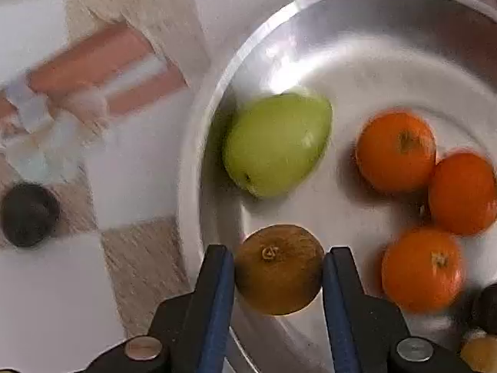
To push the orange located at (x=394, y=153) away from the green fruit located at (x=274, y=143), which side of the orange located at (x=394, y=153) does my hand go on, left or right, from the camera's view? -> Left.
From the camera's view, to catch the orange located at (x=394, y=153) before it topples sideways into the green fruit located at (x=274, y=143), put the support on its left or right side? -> Left.
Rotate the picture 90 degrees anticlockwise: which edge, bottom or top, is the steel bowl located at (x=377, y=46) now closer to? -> Top.
